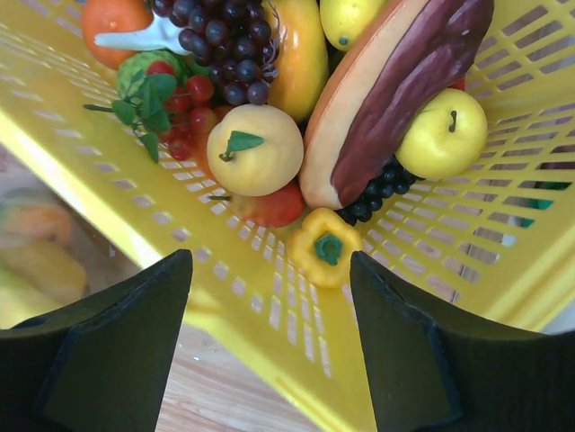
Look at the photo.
**Question:** what depth is the yellow apple @ [446, 137] at
I need it in cm.
**Answer:** about 29.5 centimetres

**Question:** Question for the scene: gripper goes 50 centimetres ahead in its facing direction — is the yellow banana @ [294, 20] still beyond it?
**Answer:** no

**Question:** Give me the range from the camera to the yellow basket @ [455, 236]. I need it in cm.
**Answer:** about 26.1 centimetres

**Question:** Please say if the yellow apple @ [446, 137] is on the left or right of the tool.
**Answer:** right

